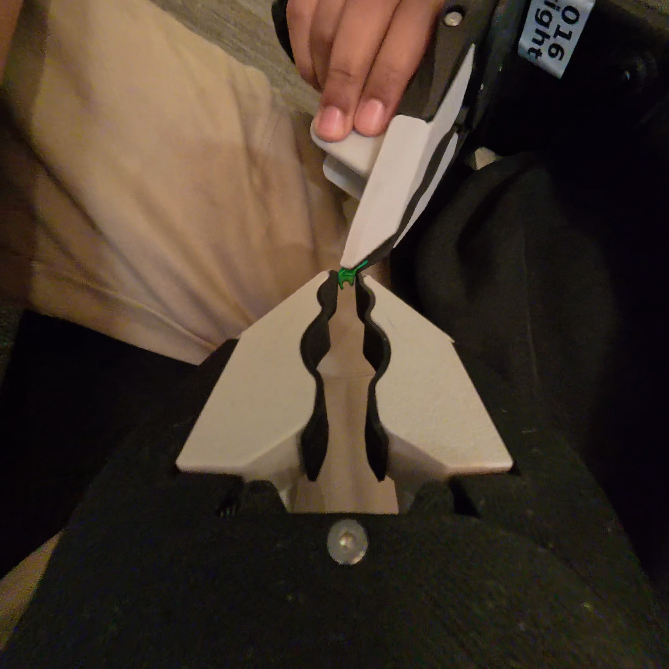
### What distance is point (483, 255) from the camera at? Roughly is fine.
~21 centimetres.

### What distance is point (18, 379) from the camera at? Roughly is fine.
~25 centimetres.

### What distance is point (1, 23) from the camera at? Roughly is fine.
~11 centimetres.

### What distance is point (567, 389) from the camera at? Roughly is fine.
~16 centimetres.

### What distance is point (135, 270) from the camera at? Roughly is fine.
~19 centimetres.

### What distance is point (490, 492) from the camera at? Roughly is fine.
~6 centimetres.

### how far point (18, 379) from point (483, 255)
Roughly is fine.
~32 centimetres.

